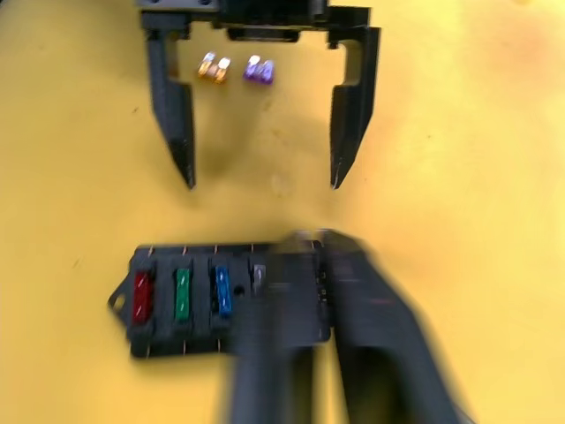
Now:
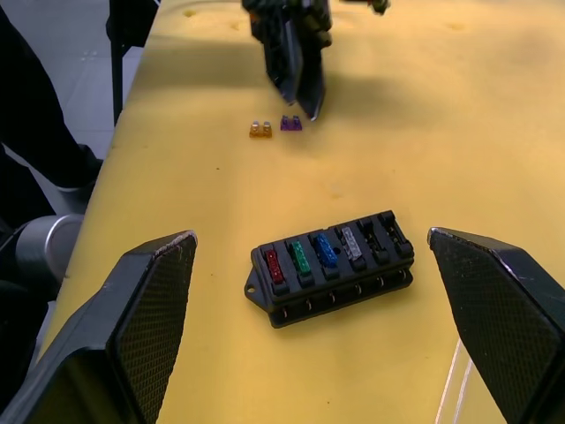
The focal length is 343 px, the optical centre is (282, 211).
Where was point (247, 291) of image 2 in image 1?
[114, 302]
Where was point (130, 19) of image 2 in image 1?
out of view
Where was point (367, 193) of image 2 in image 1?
[322, 203]
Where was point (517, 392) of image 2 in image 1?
on the gripper
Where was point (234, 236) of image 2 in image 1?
[125, 215]
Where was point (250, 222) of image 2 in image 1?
[153, 200]
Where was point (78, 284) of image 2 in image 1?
out of view
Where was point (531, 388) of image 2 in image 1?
on the gripper
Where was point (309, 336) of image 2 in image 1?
[179, 376]
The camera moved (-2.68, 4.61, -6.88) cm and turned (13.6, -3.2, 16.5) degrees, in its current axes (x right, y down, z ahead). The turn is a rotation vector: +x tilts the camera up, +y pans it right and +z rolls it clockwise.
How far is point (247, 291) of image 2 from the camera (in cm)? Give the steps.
In image 1: (114, 302)
Lens distortion: small
Corrected for the turn = (114, 302) rotated by (-13.6, 3.2, -16.5) degrees = (167, 440)
Disparity in y = 440 - 291 = 149 px
Pixels from centre = 440 - 211 = 229 px
Depth = (focal length * move down - pixels from centre * move ahead) / disparity = (343 * 4.61 - 229 * (-6.88)) / 149 = (1581.23 - (-1575.52)) / 149 = 3156.75 / 149 = 21.2 cm
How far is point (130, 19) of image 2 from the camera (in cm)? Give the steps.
In image 1: out of view, so can't triangulate
Estimated depth ~ 83.3 cm
